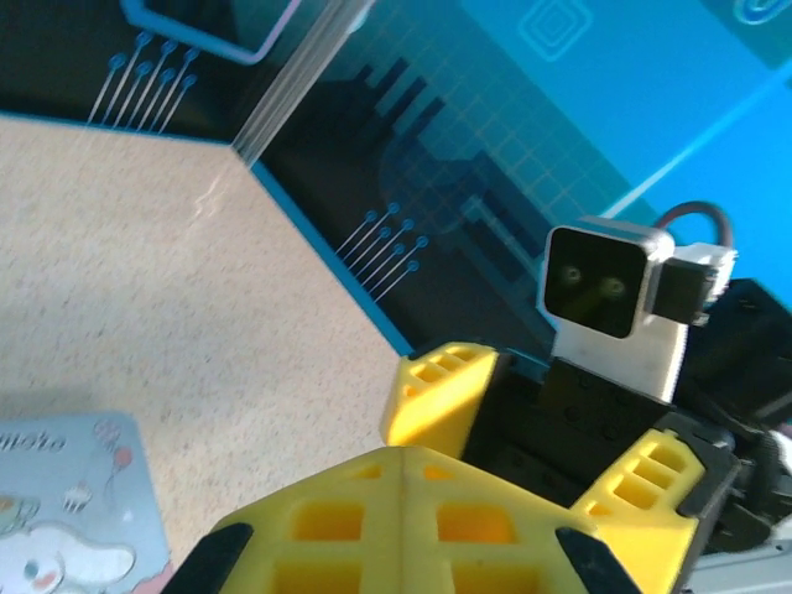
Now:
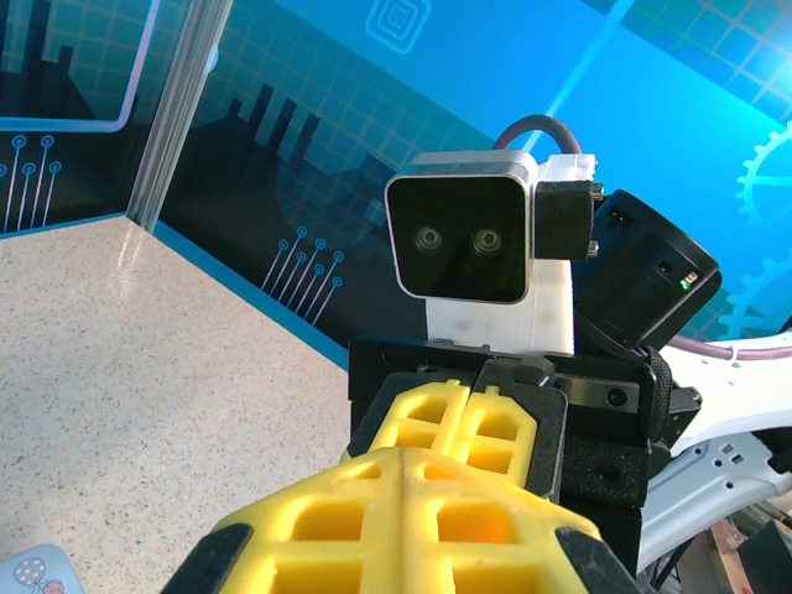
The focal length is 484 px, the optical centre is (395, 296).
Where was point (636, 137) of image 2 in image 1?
[765, 203]
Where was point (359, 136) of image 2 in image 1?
[479, 130]
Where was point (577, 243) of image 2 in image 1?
moved
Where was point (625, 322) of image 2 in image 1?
moved
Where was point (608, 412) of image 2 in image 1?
moved
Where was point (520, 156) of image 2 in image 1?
moved
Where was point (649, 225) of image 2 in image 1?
moved
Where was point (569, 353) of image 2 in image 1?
moved
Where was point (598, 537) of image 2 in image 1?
on the gripper
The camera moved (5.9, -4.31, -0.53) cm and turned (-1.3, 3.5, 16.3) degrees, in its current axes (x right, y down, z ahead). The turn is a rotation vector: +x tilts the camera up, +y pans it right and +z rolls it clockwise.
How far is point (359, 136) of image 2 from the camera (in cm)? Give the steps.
In image 1: (479, 130)
Lens distortion: small
Without the rotation = (479, 130) rotated by (1.3, -3.5, -16.3) degrees = (398, 106)
Shift in x = 398 − 359 = 39 px
Pixels from centre = 398 − 395 = 3 px
Depth = (focal length × move right − pixels from centre × move ahead) ÷ shift = (484 × 5.9 − 3 × (-0.53)) ÷ 39 = (2855.6 − (-1.59)) ÷ 39 = 2857.19 ÷ 39 = 73.3 cm
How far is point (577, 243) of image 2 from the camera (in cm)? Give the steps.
In image 1: it moved, so can't triangulate
Depth by eye ≈ 14.0 cm
